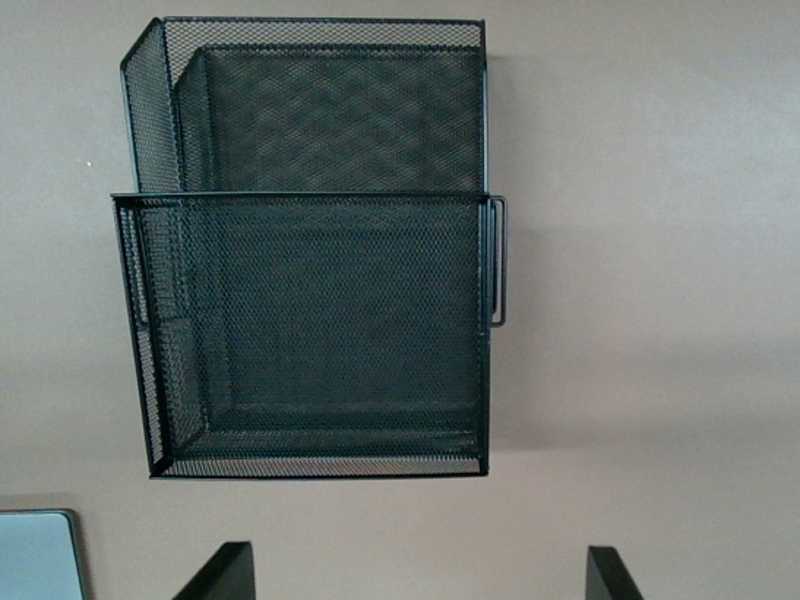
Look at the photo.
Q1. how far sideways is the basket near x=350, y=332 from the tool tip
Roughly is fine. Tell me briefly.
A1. About 9cm left, I think.

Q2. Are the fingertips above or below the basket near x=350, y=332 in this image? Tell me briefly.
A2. In the image, the fingertips are below the basket near x=350, y=332.

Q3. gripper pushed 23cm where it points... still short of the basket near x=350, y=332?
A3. yes

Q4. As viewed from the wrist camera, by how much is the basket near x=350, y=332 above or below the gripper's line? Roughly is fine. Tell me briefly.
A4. Offset is 4cm up.

